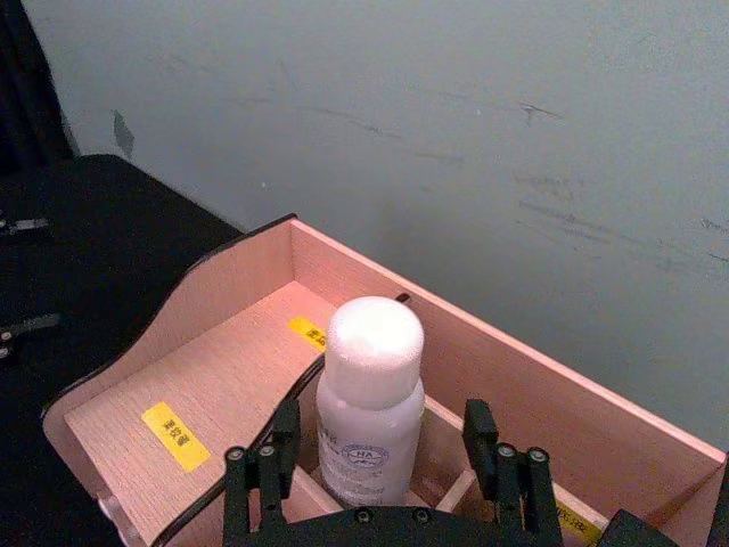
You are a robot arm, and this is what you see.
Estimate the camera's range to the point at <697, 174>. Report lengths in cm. approximately 22.4 centimetres
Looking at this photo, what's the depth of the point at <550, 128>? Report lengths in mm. approximately 261 millimetres
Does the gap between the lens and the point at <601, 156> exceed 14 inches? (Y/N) N
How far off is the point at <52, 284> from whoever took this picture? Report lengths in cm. approximately 47.1 centimetres
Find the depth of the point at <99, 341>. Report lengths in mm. approximately 411 millimetres
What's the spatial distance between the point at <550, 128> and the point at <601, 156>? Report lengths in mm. approximately 33 millimetres
